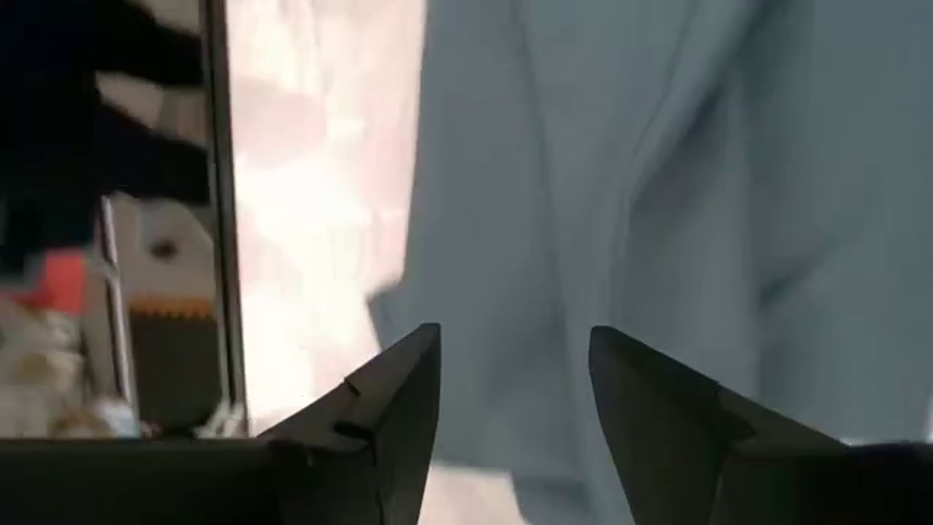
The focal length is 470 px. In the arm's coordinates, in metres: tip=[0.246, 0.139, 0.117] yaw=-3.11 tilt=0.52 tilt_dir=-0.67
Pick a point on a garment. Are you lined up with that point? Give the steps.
Garment: at (672, 194)
Going straight down, the gripper lands at: (591, 301)
Error right in the picture ≈ 0.031 m
Error up in the picture ≈ 0.044 m
Picture right, in the arm's axes = (cos(yaw), sin(yaw)) = (cos(-3.11), sin(-3.11)) = (-1.000, -0.032)
Picture up, in the arm's axes = (-sin(yaw), cos(yaw)) = (0.032, -1.000)
Move = error right * picture right + error up * picture up = 0.031 * (-1.000, -0.032) + 0.044 * (0.032, -1.000) = (-0.030, -0.045) m
New position = tip + move = (0.246, 0.139) + (-0.030, -0.045) = (0.216, 0.094) m
Length of the move = sqrt((-0.030)^2 + (-0.045)^2) = 0.054 m
Lined up (within 0.02 m)? 0.054 >= 0.02, so no
